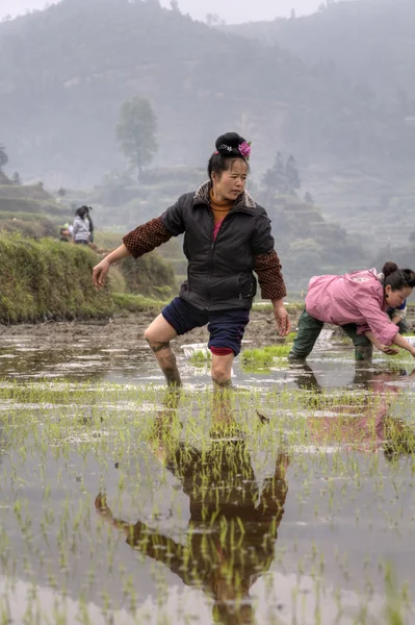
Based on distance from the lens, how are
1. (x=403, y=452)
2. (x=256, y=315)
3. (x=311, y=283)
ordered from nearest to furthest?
(x=403, y=452) < (x=311, y=283) < (x=256, y=315)

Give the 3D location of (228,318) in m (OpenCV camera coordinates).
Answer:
(0.15, 0.04, 7.09)

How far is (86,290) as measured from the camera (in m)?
22.7

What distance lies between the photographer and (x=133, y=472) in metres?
4.40

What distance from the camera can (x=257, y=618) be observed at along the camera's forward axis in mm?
2594

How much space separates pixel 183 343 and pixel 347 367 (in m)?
5.25

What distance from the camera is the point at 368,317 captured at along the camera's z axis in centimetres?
991

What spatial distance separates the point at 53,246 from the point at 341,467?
1765 centimetres

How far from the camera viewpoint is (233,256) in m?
7.00

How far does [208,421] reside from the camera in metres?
6.01

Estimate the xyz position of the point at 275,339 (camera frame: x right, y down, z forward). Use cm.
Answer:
(110, 43, 1612)

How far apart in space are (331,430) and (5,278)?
13.7 meters

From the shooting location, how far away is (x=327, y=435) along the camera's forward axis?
5426 mm

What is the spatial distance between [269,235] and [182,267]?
67197 millimetres

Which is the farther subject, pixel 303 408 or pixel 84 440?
pixel 303 408

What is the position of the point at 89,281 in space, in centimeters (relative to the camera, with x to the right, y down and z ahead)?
(-268, -70, 2267)

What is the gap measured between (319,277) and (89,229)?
17605mm

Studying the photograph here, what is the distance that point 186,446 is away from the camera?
5094 millimetres

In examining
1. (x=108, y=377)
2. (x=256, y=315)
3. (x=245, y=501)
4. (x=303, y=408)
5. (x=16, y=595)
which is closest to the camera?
(x=16, y=595)

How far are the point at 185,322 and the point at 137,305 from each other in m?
19.2

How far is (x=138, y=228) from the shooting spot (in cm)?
756

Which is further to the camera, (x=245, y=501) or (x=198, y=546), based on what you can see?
(x=245, y=501)

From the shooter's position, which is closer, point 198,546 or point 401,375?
point 198,546
